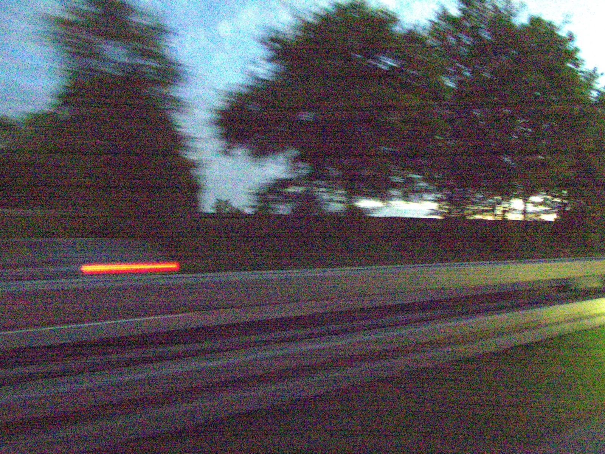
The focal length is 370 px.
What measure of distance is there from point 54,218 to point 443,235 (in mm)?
22457

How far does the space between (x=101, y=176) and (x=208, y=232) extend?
5.35 m

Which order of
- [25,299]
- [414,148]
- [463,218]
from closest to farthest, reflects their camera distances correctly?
[25,299] → [414,148] → [463,218]

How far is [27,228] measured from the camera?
14.2 m

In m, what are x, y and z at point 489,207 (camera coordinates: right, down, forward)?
(14.27, -1.42, 28.40)

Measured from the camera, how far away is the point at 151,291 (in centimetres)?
731

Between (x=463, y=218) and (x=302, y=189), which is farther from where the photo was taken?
(x=463, y=218)

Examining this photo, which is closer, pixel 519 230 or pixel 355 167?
pixel 355 167

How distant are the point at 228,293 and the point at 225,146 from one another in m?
9.35

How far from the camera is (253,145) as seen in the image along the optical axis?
1897cm

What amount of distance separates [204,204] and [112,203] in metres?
11.8

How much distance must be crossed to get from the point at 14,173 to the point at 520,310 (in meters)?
21.7

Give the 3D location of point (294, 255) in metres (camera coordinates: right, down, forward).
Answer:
(-0.36, 1.33, 17.66)

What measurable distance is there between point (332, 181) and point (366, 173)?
1893mm

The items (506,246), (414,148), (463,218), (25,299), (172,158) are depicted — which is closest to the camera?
(25,299)

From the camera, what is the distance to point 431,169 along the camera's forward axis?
2535 centimetres

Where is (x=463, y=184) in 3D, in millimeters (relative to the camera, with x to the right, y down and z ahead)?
(10920, -2767, 25227)

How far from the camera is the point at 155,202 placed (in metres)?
15.8

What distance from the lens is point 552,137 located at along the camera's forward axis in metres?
25.5

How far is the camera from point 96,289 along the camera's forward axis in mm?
6863

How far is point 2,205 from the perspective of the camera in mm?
17857

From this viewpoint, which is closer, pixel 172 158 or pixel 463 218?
pixel 172 158

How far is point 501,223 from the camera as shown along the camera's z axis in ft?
98.0
